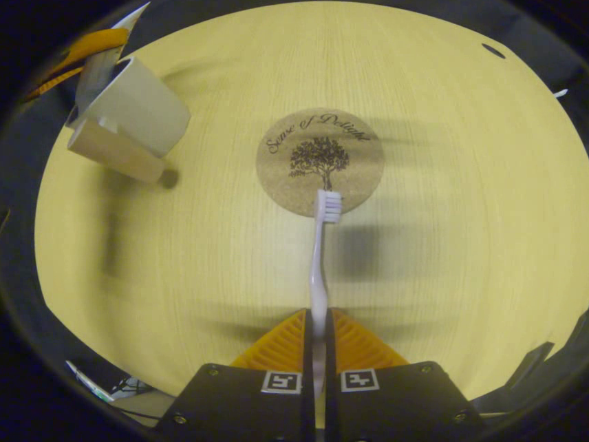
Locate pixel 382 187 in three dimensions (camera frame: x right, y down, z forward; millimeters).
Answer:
(64, -28, 151)

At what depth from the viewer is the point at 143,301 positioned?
174 millimetres

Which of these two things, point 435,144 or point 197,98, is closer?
point 435,144

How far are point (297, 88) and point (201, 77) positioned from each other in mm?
139

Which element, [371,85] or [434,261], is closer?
[434,261]

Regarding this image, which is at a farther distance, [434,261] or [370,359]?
[434,261]

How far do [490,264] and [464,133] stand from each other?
13.4 cm

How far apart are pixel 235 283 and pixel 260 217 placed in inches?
2.38

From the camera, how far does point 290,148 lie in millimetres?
167

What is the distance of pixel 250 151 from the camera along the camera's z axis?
17.3 centimetres

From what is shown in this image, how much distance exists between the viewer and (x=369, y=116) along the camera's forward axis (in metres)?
0.160

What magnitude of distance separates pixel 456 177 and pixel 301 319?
0.558 feet

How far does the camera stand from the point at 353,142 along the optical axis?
159 mm

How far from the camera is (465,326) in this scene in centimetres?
12.2

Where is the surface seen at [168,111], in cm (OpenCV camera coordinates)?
(-11.4, -10.7, 14.9)

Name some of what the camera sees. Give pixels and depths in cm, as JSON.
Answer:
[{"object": "cork coaster", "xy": [320, 161], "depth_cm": 16.1}]

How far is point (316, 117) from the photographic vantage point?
16.7 centimetres

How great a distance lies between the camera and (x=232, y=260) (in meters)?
0.162
